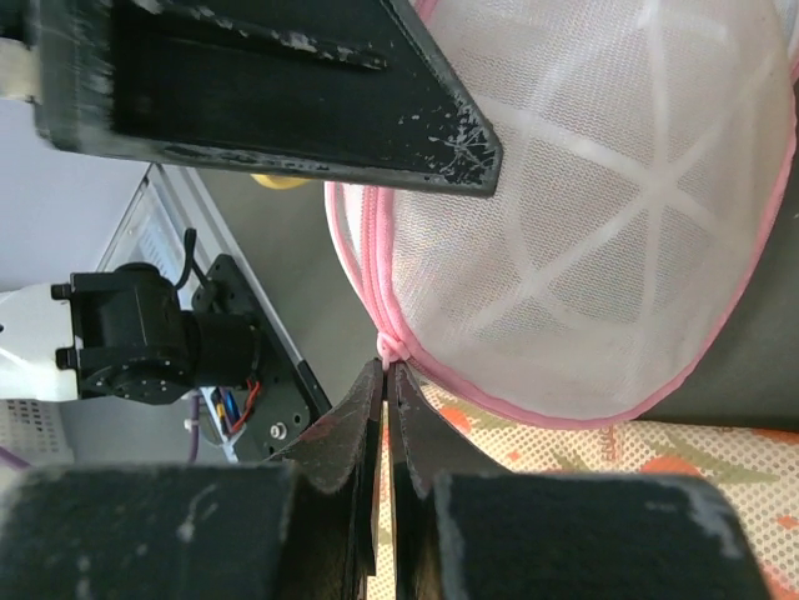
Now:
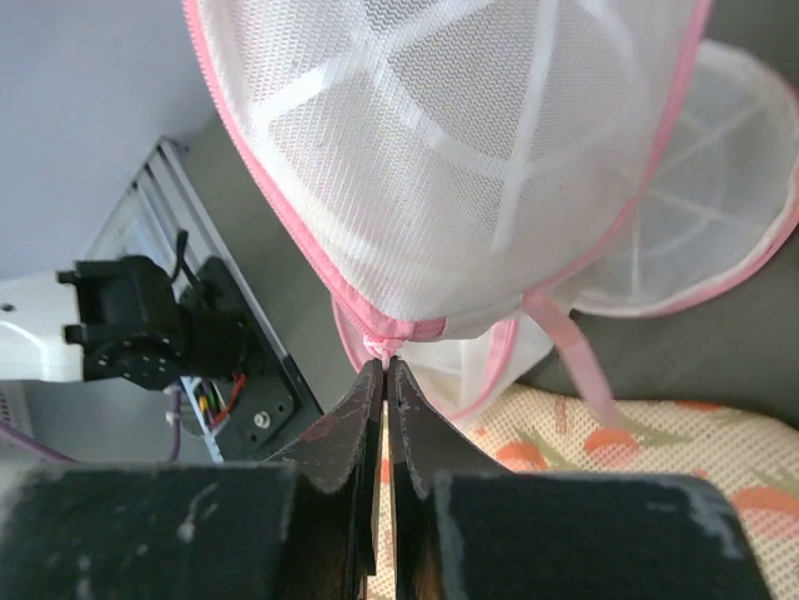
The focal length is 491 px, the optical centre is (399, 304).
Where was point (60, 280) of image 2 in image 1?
[53, 296]
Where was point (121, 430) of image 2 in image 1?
[145, 435]
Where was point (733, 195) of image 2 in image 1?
out of view
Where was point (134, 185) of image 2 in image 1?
[145, 180]
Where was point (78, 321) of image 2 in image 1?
[72, 342]
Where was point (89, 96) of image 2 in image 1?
hidden
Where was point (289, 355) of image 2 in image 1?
[303, 361]
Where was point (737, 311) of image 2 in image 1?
out of view
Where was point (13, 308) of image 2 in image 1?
[3, 328]
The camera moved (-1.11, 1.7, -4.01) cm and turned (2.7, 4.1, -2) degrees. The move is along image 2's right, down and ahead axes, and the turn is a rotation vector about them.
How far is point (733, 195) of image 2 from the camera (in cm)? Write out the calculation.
Match in image 1: out of view, so can't triangulate
Estimated depth ≈ 26.6 cm
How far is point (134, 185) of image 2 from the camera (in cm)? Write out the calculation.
Match in image 1: (145, 180)
Lens distortion: small
With the camera's turn undone = (145, 180) rotated by (-2.7, -4.1, 2) degrees = (106, 190)
Shift in x = 106 − 134 = -28 px
Pixels from centre = 106 − 399 = -293 px
Depth = (focal length × move right − pixels from centre × move ahead) ÷ shift = (491 × (-1.11) − (-293) × (-4.01)) ÷ (-28) = (-545.01 − 1174.93) ÷ (-28) = -1719.94 ÷ (-28) = 61.4 cm
